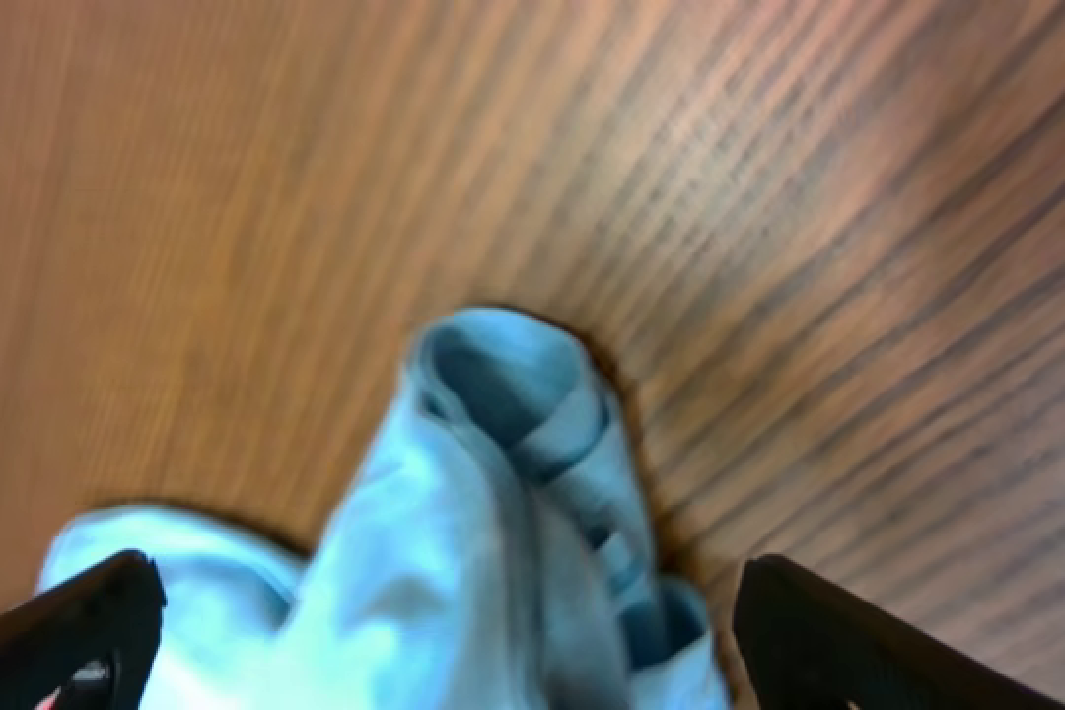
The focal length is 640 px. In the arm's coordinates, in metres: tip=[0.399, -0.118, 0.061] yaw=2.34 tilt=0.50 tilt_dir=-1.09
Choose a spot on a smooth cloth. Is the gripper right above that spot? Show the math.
Smooth cloth: pixel (525, 612)
Where the gripper would land: (564, 449)
Error right in the picture: about 0.001 m
Error up in the picture: about -0.028 m
Picture right, in the arm's axes = (cos(yaw), sin(yaw)) = (cos(2.34), sin(2.34)) = (-0.696, 0.718)
Picture up, in the arm's axes = (-sin(yaw), cos(yaw)) = (-0.718, -0.696)
Move = error right * picture right + error up * picture up = 0.001 * (-0.696, 0.718) + (-0.028) * (-0.718, -0.696) = (0.019, 0.020) m
Goal = tip + move = (0.399, -0.118) + (0.019, 0.020) = (0.418, -0.098) m
Length of the move = sqrt(0.019^2 + 0.020^2) = 0.028 m
Lined up (within 0.02 m)? 0.028 >= 0.02, so no
